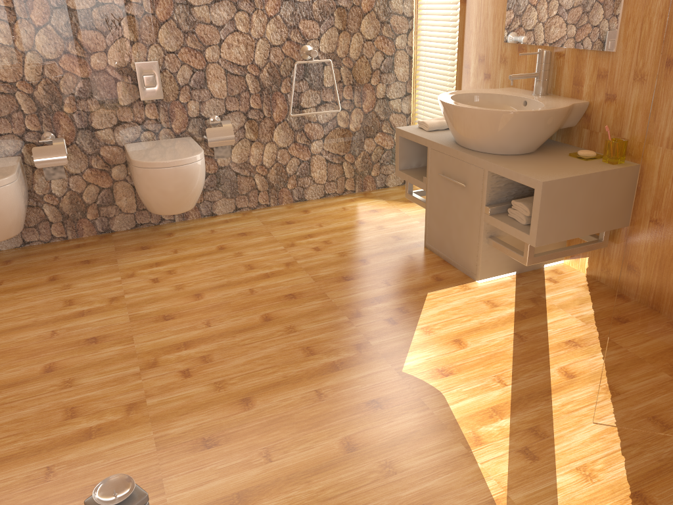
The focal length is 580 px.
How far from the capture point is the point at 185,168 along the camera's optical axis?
114 inches

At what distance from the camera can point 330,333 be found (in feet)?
7.58

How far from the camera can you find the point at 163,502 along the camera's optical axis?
156cm

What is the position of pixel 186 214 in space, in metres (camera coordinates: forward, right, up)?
(3.50, -0.90, 0.23)

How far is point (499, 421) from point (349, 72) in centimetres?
245

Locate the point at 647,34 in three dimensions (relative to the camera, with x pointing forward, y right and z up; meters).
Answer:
(2.21, 1.18, 0.83)

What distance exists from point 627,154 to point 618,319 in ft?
3.49

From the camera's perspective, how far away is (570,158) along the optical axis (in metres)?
2.46

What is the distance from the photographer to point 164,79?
3.18 metres

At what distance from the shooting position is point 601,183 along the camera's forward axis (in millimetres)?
2292

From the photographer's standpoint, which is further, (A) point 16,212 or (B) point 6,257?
(B) point 6,257

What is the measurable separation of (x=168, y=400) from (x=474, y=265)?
1.46m

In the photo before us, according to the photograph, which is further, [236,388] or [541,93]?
[541,93]

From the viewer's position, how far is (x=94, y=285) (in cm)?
277

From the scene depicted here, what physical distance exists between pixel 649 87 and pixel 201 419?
2044mm

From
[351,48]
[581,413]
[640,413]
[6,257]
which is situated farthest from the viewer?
[351,48]

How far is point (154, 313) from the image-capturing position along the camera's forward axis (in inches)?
98.6

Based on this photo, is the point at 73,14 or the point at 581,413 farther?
the point at 73,14

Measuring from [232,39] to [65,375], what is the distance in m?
2.03

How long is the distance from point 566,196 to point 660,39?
26.0 inches

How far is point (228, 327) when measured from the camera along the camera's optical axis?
238cm

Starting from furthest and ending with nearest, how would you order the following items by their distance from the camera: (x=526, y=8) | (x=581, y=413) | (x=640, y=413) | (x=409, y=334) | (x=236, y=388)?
(x=526, y=8)
(x=409, y=334)
(x=236, y=388)
(x=581, y=413)
(x=640, y=413)

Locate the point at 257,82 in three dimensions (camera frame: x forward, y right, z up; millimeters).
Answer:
(3386, -460, 987)
